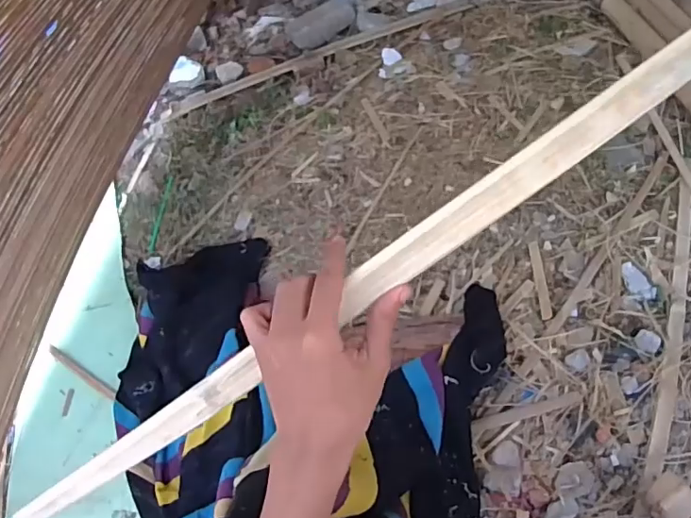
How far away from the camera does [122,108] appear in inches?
58.53

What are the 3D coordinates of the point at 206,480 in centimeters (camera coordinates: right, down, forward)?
(-24.8, 39.2, 95.5)

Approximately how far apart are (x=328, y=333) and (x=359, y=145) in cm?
109.8

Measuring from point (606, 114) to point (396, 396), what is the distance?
2.236 feet

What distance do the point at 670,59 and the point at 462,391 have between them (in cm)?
66.8

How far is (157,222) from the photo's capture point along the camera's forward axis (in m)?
1.457

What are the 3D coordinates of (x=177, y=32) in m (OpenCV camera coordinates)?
(-0.528, -0.695, 1.649)

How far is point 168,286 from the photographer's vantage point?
1.184 meters

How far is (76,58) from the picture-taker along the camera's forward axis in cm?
125.2

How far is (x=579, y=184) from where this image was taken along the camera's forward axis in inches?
44.36

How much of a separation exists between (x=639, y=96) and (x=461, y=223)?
0.464 feet

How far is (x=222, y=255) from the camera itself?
1.297m

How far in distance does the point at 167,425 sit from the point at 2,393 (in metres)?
0.983

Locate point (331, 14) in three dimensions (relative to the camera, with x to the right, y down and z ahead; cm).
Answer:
(-5.3, -79.4, 176.8)

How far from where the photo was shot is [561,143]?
0.333 metres

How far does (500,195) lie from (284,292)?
15.3 cm

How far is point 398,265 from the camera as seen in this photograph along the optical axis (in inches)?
14.60

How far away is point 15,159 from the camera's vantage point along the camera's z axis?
114.5 cm
